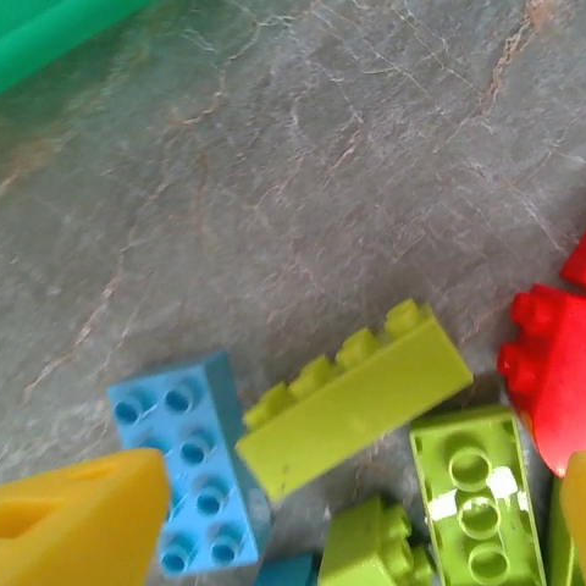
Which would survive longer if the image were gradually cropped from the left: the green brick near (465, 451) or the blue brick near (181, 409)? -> the green brick
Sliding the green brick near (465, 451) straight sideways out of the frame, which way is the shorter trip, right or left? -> right
